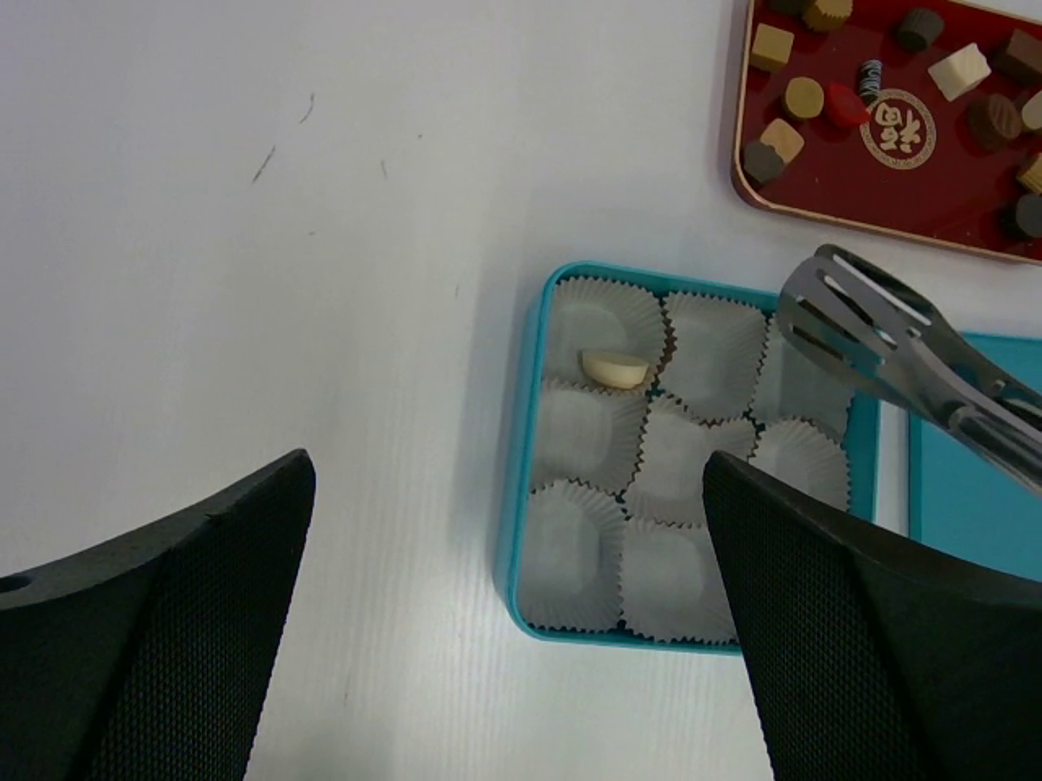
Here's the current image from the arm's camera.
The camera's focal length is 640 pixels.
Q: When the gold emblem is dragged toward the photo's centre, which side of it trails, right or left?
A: right
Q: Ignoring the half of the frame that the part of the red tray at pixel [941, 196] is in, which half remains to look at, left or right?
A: left
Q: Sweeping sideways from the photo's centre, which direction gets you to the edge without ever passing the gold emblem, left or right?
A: left
